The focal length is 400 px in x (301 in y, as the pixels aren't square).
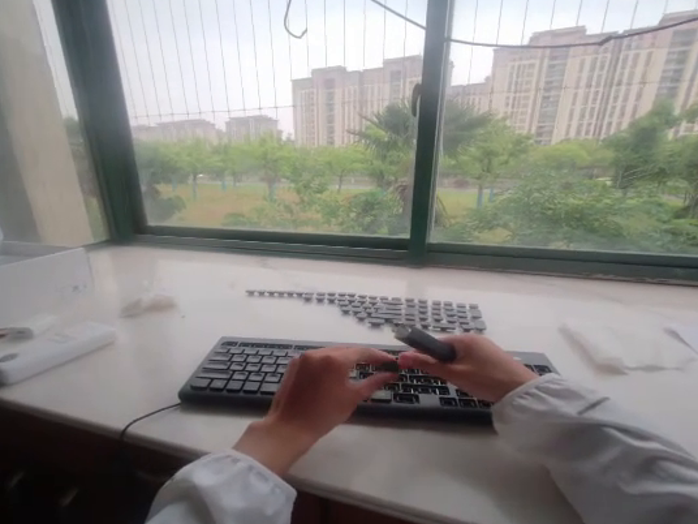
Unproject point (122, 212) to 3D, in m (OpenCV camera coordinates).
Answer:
(-0.718, -0.208, 1.239)

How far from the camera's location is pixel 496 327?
0.643m

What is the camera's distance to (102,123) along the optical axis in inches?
44.43

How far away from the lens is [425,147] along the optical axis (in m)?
0.911

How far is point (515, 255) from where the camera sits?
964 millimetres

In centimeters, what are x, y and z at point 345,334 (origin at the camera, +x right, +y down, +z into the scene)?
(-0.5, 14.5, 61.0)

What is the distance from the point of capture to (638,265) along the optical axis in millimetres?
932

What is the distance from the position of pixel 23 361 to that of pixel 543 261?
0.995 metres

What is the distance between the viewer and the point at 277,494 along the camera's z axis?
28.5 centimetres

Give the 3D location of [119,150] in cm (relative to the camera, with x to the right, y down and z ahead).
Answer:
(-68.1, -43.5, 115.8)

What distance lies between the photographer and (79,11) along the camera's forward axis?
98.1cm

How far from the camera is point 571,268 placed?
943mm

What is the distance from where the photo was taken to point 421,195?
3.101 feet
